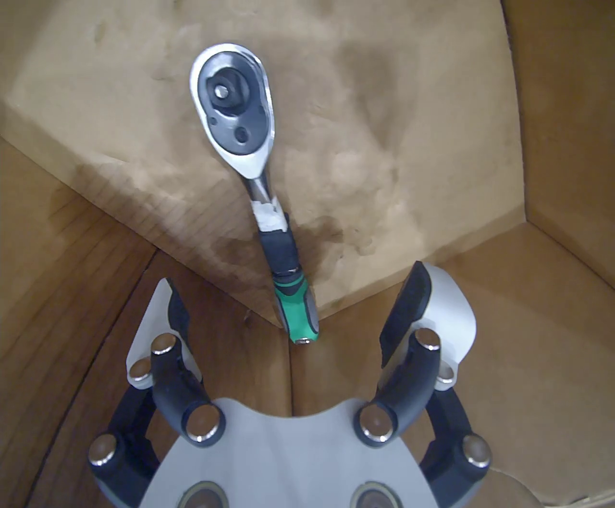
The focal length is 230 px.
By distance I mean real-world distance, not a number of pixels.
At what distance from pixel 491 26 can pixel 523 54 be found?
2.0 cm

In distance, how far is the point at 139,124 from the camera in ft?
0.35

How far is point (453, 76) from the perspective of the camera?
0.336 feet

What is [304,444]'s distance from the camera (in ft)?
0.18

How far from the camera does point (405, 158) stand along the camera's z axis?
128 mm

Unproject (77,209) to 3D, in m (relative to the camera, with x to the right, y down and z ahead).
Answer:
(-0.124, -0.028, 0.126)

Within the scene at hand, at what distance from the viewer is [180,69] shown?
0.10m

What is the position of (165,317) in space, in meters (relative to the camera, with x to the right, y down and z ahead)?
(-0.052, 0.023, 0.092)

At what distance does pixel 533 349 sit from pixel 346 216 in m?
0.13

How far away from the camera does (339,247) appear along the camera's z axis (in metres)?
0.17

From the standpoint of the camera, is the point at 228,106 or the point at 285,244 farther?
the point at 285,244

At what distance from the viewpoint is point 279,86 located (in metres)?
0.10

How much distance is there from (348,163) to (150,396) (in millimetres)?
135

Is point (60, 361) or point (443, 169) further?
point (443, 169)

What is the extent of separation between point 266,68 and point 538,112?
13.3 cm

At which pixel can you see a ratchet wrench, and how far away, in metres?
(235,112), 0.091 metres

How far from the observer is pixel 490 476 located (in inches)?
3.95

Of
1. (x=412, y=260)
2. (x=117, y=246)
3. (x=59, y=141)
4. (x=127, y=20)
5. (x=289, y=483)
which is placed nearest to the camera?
(x=289, y=483)
